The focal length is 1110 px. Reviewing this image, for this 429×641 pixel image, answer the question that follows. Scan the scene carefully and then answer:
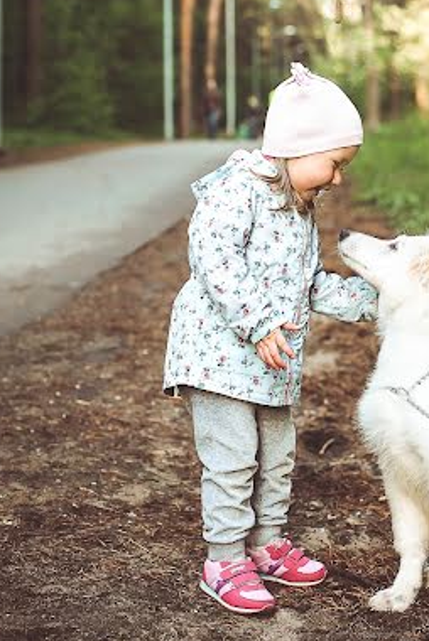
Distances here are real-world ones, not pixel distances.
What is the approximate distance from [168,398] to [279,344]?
2713mm

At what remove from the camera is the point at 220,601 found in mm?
3900

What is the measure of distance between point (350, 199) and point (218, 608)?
42.9 ft

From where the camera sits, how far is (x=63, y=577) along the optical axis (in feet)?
13.1

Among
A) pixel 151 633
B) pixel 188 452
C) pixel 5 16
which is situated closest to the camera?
pixel 151 633

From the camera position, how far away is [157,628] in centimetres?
366

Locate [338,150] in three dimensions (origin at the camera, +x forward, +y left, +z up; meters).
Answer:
(3.84, -0.44, 0.60)

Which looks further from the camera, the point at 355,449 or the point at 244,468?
the point at 355,449

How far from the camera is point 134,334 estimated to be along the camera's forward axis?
25.7 ft

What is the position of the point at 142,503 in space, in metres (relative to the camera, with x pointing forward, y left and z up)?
(4.80, 0.30, -0.78)

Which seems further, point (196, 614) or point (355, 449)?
point (355, 449)

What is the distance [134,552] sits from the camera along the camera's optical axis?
4.27m

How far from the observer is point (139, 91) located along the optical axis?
53.3 metres

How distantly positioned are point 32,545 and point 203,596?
0.72 m

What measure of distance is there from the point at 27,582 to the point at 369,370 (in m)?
3.66

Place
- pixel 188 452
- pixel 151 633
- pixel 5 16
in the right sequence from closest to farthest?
pixel 151 633
pixel 188 452
pixel 5 16

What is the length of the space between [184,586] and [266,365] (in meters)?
0.85

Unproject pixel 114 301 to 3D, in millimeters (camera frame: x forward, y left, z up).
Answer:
(9000, 813, 159)

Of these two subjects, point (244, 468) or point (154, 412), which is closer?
point (244, 468)

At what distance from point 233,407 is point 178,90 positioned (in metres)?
55.2

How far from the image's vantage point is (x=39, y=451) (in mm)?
5361

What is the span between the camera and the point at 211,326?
12.8 feet

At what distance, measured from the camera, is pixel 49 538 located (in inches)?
171
